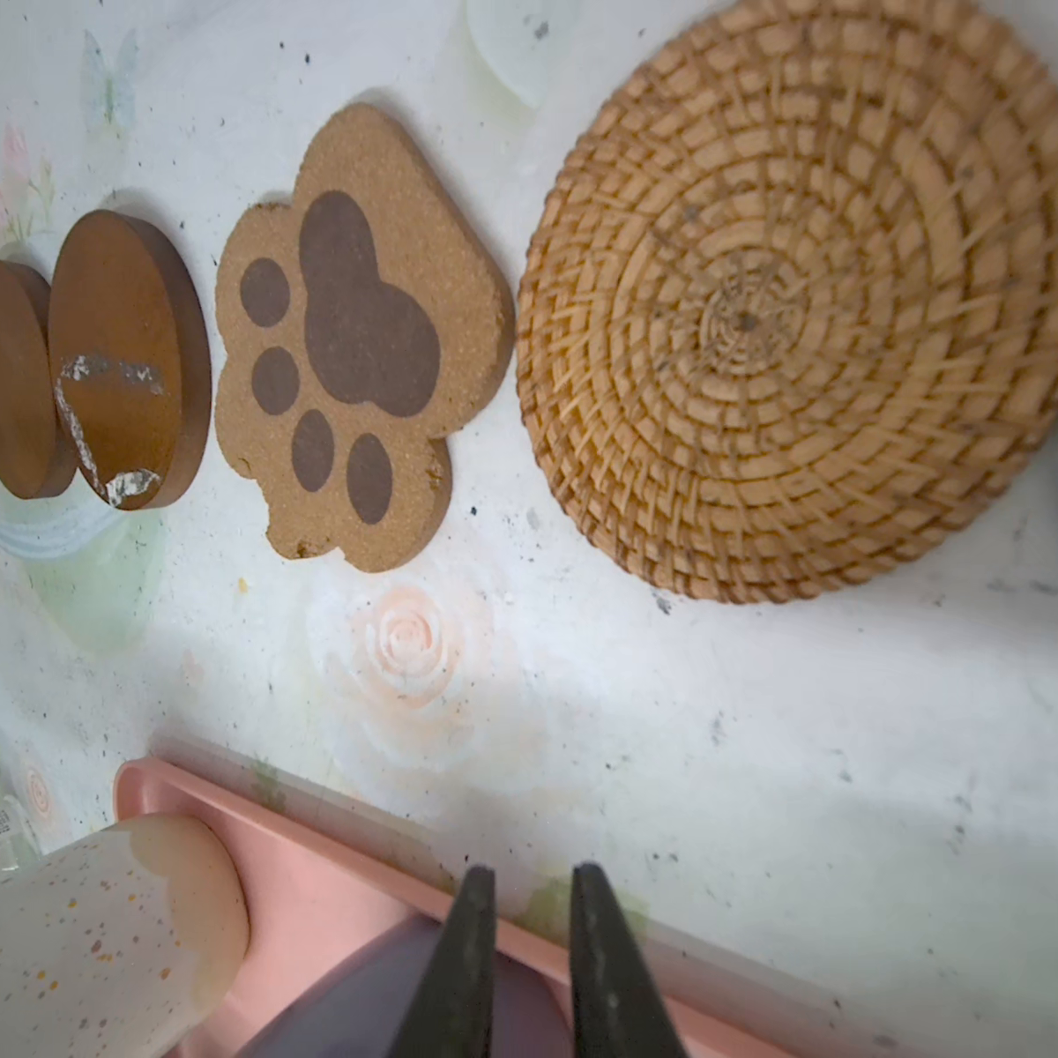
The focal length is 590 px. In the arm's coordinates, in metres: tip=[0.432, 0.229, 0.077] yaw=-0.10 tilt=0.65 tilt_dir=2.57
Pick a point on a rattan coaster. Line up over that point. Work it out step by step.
Rattan coaster: pixel (808, 332)
Where the gripper would land: (667, 735)
Gap right in the picture ≈ 0.026 m
Gap up in the picture ≈ 0.086 m
Picture right, in the arm's axes = (cos(yaw), sin(yaw)) = (cos(-0.10), sin(-0.10)) = (0.995, -0.100)
Picture up, in the arm's axes = (-sin(yaw), cos(yaw)) = (0.100, 0.995)
Move = gap right × picture right + gap up × picture up = 0.026 × (0.995, -0.100) + 0.086 × (0.100, 0.995) = (0.034, 0.083) m
Goal = tip + move = (0.432, 0.229) + (0.034, 0.083) = (0.466, 0.312) m
Distance to move = √(0.034² + 0.083²) = 0.090 m
Already lined up (within 0.02 m)? 0.090 ≥ 0.02, so no
